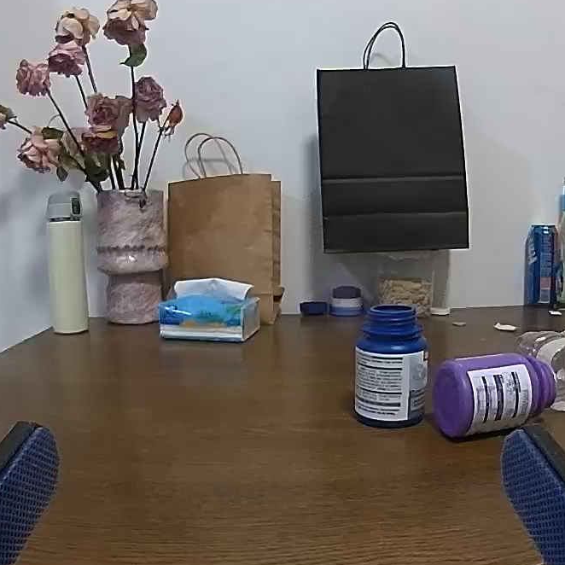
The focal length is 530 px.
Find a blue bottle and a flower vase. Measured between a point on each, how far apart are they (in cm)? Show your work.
Blue bottle: at (393, 352), depth ≈ 42.1 cm
Flower vase: at (132, 241), depth ≈ 89.0 cm
Offset across the image ≈ 36.8 cm
Depth offset = 89.0 - 42.1 = 46.9 cm
Straight-line distance = √(offset across the image² + depth offset²) = √(36.8² + 46.9²) = 59.6 cm
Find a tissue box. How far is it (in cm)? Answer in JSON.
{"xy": [184, 317], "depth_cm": 77.5}
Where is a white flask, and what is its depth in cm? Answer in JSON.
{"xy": [66, 206], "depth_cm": 81.3}
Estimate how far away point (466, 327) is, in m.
0.838
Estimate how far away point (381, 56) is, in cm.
96.4
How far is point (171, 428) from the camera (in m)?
0.439
